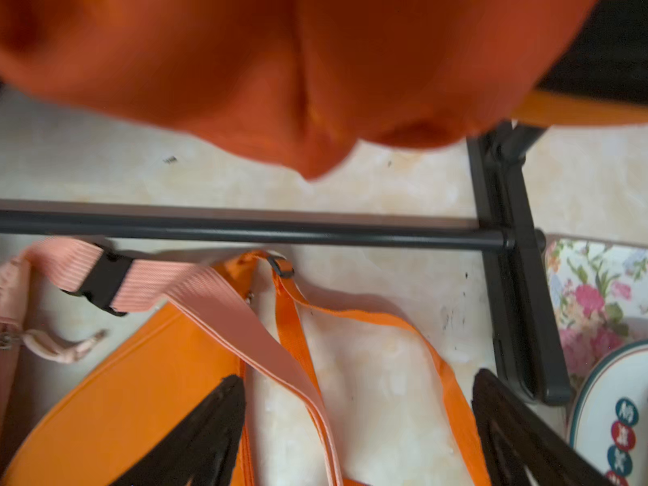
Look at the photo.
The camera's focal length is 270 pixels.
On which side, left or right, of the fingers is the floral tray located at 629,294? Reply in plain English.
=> From the hand's current position, the floral tray located at 629,294 is to the right.
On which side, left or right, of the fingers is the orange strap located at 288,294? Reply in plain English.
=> From the hand's current position, the orange strap located at 288,294 is to the left.
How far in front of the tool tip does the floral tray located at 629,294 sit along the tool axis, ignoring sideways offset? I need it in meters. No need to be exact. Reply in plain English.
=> Moving straight along its axis, the tool tip reaches the level of the floral tray located at 629,294 after 0.14 m.
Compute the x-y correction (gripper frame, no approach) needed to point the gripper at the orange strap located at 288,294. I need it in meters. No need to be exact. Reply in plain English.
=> The in-plane displacement from the gripper axis to the orange strap located at 288,294 amounts to 0.06 m to the left and 0.05 m down.
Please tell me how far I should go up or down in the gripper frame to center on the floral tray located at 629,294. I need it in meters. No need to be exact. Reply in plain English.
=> In the gripper's own frame, the vertical correction needed to align with the floral tray located at 629,294 is 0.07 m down.
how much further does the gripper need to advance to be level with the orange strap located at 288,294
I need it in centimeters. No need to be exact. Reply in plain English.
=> Ignoring sideways offset, the orange strap located at 288,294 is ahead of the fingertips along the gripper's pointing direction by 12 cm.
